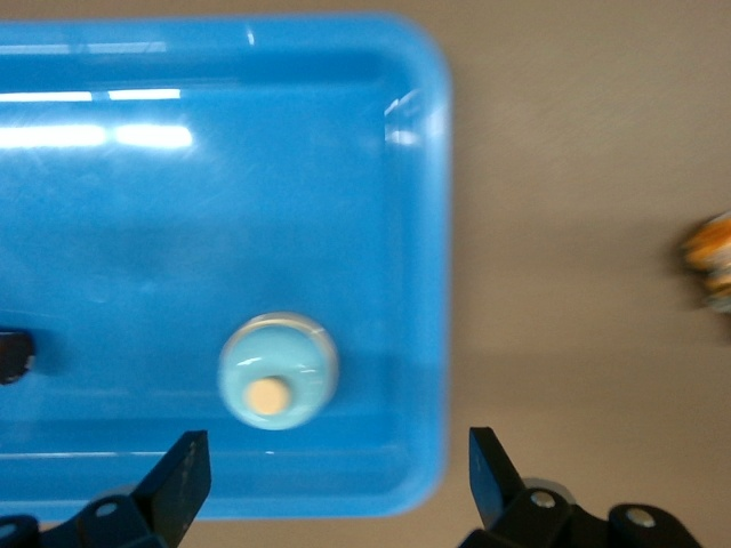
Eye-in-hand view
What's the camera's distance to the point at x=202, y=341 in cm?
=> 26.3 cm.
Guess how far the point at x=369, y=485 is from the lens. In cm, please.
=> 25.6 cm.
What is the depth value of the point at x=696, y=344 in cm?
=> 26.2 cm.
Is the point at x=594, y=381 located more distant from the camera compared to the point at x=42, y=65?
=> Yes.
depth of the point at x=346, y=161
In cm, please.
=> 23.9 cm.
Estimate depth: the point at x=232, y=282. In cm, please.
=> 25.5 cm.
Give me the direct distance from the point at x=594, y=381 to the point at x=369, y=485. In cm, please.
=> 14.9 cm.
